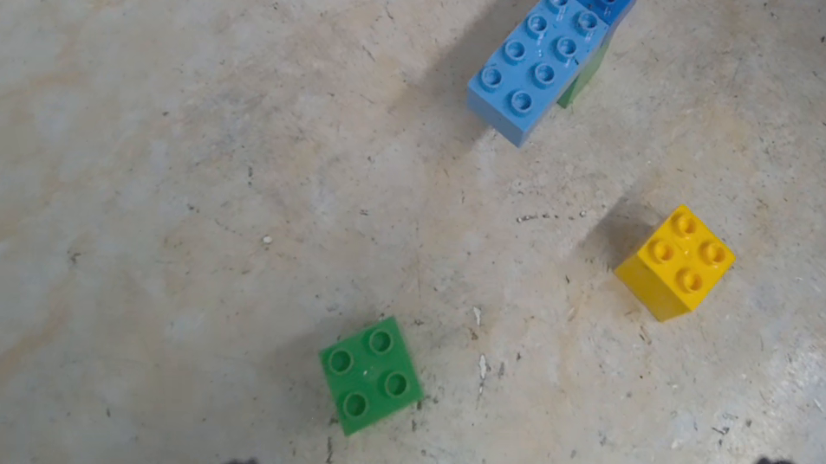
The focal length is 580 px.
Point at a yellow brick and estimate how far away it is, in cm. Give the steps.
Position in the image: (675, 268)
Edge pixels: (643, 301), (712, 233)
Size in pixels = √((712 − 643)² + (301 − 233)²) = 97 px
True size ≈ 4.2 cm
Depth = focal length × true size ÷ size in pixels = 580 × 4.2 ÷ 97 = 25.1 cm
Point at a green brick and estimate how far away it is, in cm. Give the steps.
Position in the image: (363, 363)
Edge pixels: (332, 394), (408, 356)
Size in pixels = √((408 − 332)² + (394 − 356)²) = 85 px
True size ≈ 3.1 cm
Depth = focal length × true size ÷ size in pixels = 580 × 3.1 ÷ 85 = 21.2 cm
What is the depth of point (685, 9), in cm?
33.4
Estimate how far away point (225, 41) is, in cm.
30.2
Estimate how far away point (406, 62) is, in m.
0.307
